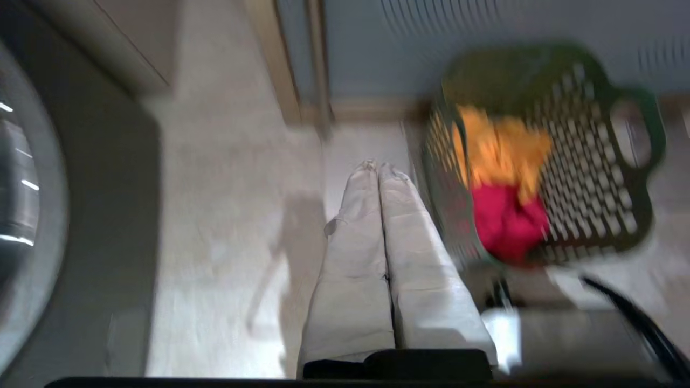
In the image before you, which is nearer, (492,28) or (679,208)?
(492,28)

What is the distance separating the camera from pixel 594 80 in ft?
1.941

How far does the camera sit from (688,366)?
0.518 meters

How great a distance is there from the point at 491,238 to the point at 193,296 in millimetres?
667

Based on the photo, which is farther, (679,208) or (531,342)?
(679,208)

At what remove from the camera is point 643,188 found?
520 mm

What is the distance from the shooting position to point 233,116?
0.879m

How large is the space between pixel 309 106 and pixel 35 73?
0.456 metres

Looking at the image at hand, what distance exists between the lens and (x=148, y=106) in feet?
2.870

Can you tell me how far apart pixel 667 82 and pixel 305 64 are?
29.54 inches

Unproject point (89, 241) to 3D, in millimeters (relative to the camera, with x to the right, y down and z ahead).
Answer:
(-415, 74, 566)

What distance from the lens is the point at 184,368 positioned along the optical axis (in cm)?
75.9

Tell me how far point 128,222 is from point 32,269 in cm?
21.6

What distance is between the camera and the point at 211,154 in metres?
0.856

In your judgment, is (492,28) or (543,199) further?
(543,199)

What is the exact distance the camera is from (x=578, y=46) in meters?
0.582

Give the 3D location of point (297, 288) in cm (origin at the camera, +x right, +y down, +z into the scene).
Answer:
(-10.6, 20.8, 79.3)

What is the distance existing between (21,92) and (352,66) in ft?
1.550

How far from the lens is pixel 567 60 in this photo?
2.016ft

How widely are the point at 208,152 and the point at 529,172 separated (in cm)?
72.2

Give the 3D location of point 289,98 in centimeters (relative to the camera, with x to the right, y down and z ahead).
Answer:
(-11.2, -19.9, 71.3)
